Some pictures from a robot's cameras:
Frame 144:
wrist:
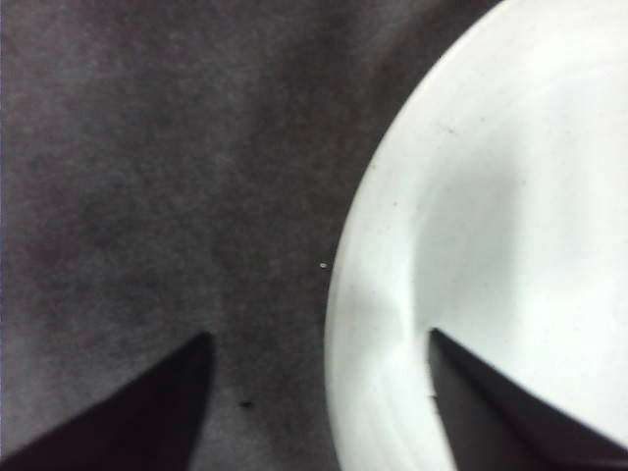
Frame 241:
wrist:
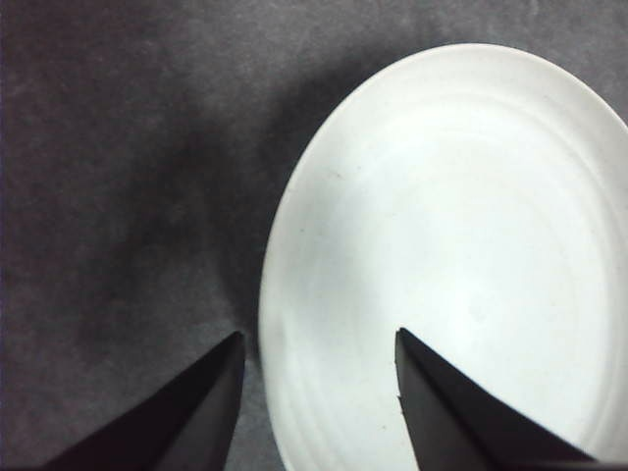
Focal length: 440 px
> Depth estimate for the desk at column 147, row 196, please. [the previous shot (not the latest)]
125 mm.
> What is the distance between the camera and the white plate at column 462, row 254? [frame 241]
195 mm.
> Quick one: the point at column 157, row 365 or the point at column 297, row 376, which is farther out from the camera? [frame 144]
The point at column 297, row 376.
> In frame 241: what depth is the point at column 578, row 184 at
212 mm.
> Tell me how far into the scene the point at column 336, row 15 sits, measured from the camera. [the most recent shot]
192 mm.
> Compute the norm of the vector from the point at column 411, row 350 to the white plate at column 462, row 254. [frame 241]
99 mm.
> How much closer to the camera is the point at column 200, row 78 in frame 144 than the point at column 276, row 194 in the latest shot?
54 mm.
